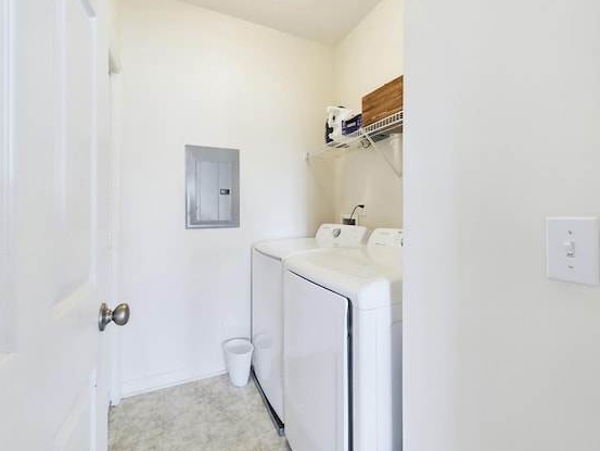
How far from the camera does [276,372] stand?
1.62 m

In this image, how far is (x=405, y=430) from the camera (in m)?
0.84

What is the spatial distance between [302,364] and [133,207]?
1.56m

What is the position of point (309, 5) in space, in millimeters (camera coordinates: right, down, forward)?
(78, -1634, 2104)

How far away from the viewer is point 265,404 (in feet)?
5.98

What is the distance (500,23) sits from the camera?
59cm

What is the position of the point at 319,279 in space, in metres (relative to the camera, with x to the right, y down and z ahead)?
(0.08, 0.21, 1.08)

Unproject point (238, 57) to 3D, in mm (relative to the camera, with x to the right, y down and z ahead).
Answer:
(-491, -1346, 2266)

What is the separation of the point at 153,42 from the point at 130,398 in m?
2.47

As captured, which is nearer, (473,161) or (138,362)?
(473,161)

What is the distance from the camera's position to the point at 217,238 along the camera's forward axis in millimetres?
2206

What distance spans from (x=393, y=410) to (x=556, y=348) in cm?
63

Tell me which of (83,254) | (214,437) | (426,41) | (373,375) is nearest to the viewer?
(83,254)

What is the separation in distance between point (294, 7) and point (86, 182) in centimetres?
217

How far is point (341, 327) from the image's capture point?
946 millimetres

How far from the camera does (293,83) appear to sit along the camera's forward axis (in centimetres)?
247

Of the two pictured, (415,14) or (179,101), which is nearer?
(415,14)

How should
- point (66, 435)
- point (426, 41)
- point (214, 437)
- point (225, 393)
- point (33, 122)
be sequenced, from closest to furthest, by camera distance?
1. point (33, 122)
2. point (66, 435)
3. point (426, 41)
4. point (214, 437)
5. point (225, 393)

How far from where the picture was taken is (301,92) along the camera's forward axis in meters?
2.51

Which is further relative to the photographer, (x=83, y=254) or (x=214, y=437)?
(x=214, y=437)

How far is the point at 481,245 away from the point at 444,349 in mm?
298

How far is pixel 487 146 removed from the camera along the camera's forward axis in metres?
0.62

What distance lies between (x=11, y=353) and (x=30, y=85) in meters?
0.36
